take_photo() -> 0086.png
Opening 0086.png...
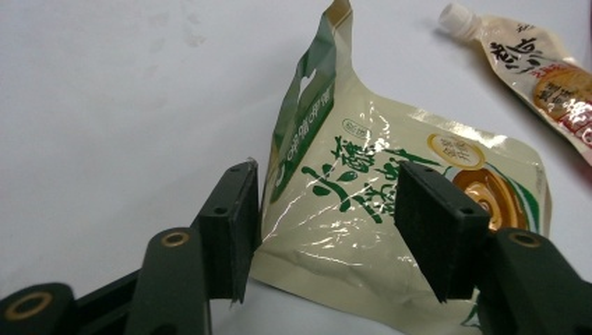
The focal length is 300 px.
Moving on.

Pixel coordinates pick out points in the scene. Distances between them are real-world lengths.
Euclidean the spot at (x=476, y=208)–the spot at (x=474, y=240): 0.007 m
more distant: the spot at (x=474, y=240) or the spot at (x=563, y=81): the spot at (x=563, y=81)
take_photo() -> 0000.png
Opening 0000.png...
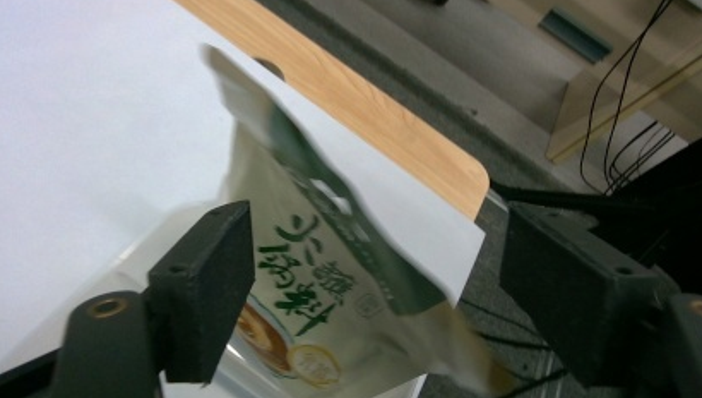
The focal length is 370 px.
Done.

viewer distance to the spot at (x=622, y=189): 1.036 m
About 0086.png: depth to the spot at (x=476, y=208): 0.071 m
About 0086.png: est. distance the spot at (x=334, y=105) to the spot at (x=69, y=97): 0.138 m
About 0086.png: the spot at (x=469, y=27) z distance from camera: 0.220 m
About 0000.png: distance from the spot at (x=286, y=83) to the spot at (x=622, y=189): 1.062 m
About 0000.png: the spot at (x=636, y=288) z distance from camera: 0.066 m
